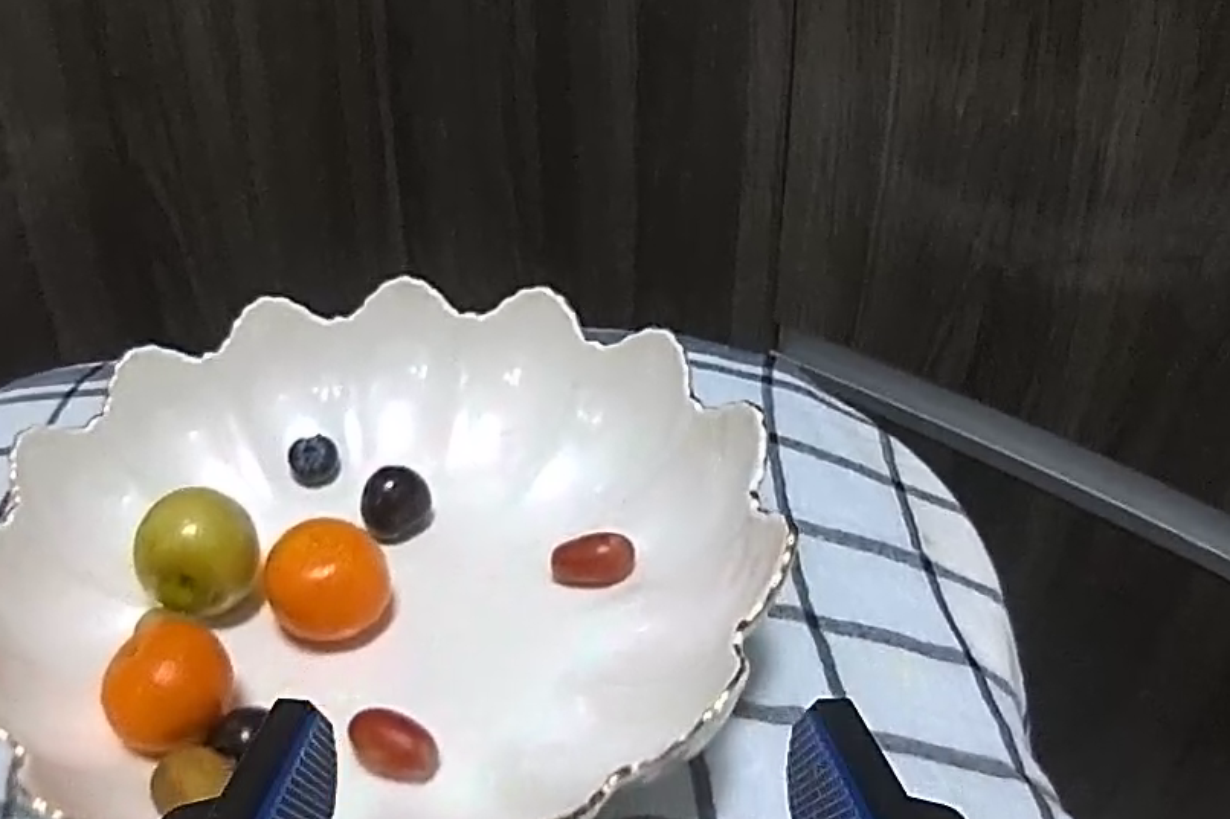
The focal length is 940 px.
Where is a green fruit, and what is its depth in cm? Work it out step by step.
Position in the image: (196, 551)
Opposite edges: (167, 494), (225, 609)
Span in pixels = √((225 − 167)² + (609 − 494)²) = 129 px
Physical span ≈ 4.6 cm
Distance from the camera = focal length × physical span ÷ span in pixels = 940 × 4.6 ÷ 129 = 33.5 cm
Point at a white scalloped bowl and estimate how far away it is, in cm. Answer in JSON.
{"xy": [551, 694], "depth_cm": 30.7}
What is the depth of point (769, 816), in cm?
26.9
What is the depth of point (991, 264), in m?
0.48
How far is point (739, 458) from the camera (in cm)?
32.0
